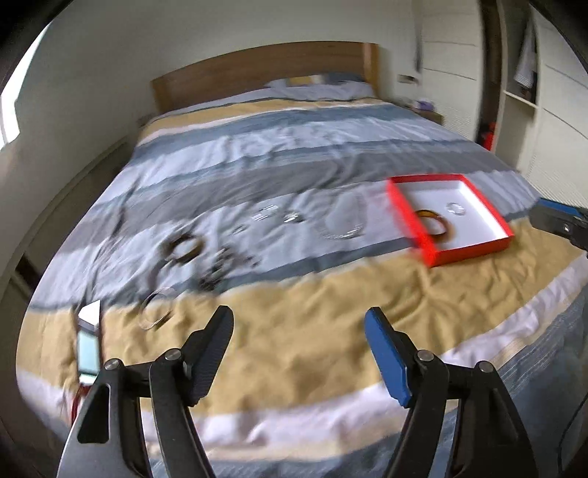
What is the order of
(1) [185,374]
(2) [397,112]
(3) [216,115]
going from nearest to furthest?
(1) [185,374]
(2) [397,112]
(3) [216,115]

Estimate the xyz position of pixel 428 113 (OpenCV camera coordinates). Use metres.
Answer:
(1.099, -1.163, 1.419)

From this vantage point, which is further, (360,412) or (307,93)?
(307,93)

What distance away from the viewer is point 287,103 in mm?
1201

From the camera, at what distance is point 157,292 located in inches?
12.40

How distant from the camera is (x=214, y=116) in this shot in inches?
45.15

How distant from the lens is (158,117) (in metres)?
1.156

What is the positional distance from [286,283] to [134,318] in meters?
0.255

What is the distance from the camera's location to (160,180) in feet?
2.032

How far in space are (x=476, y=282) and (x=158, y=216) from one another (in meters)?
0.651

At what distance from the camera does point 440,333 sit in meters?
0.227

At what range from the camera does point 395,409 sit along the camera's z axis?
172mm

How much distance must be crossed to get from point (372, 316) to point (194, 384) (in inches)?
3.17

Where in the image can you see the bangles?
[183, 246]

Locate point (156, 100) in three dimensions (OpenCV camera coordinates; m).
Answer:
(-1.169, -1.232, 1.281)

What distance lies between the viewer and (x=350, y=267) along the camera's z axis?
12.42 inches

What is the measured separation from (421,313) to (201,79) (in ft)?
6.457

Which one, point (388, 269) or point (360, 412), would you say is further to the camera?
point (388, 269)
